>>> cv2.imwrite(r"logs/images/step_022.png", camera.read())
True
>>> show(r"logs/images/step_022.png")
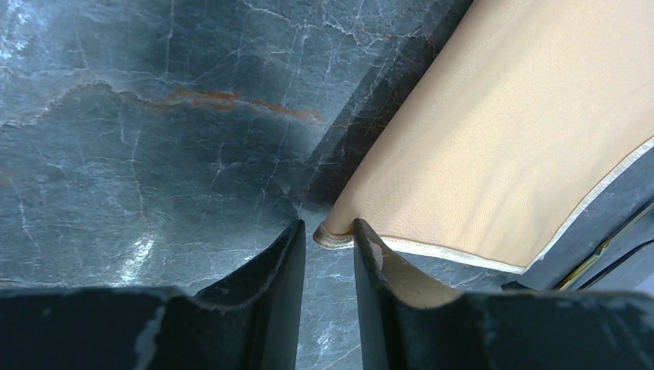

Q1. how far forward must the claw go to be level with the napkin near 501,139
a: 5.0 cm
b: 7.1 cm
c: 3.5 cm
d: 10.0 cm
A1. a

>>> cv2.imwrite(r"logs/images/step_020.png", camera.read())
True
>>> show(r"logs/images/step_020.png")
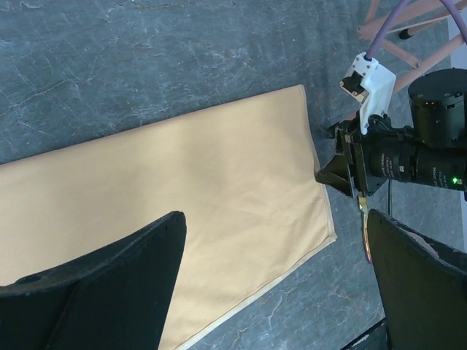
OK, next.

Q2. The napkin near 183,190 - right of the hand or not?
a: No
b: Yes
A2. a

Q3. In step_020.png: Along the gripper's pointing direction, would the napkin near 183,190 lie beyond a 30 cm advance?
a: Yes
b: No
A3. b

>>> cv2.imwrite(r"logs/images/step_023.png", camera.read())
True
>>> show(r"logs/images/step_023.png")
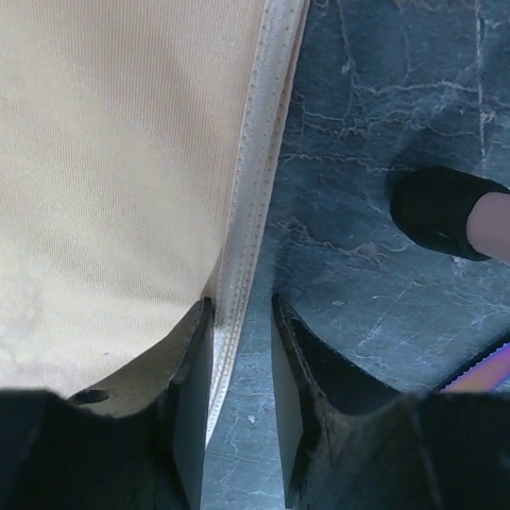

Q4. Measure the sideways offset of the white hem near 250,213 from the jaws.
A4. 0.3 cm right.

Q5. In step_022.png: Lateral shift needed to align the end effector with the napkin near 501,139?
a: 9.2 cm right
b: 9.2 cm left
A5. a

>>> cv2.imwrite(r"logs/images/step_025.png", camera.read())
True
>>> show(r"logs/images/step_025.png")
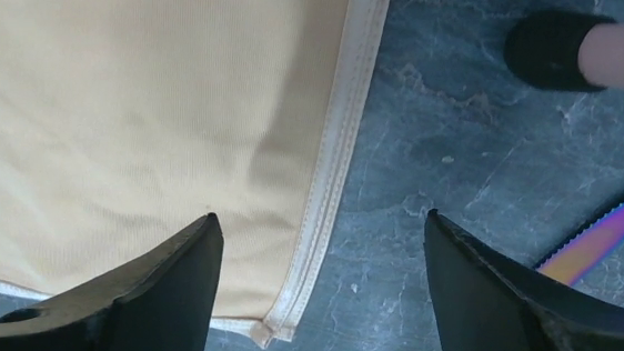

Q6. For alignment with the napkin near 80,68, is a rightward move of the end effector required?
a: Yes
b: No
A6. b

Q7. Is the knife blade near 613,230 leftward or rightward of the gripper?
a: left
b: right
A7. b

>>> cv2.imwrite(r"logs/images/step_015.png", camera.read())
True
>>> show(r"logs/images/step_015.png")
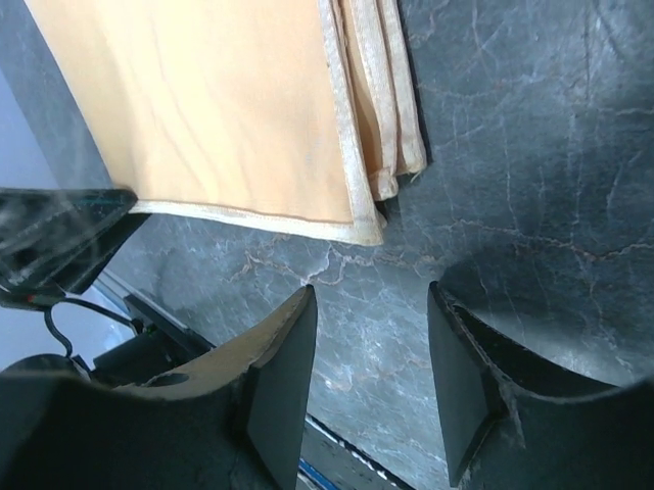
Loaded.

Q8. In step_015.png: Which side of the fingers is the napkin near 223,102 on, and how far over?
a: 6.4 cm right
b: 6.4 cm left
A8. b

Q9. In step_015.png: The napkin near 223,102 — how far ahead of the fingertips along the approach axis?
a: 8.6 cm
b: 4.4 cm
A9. a

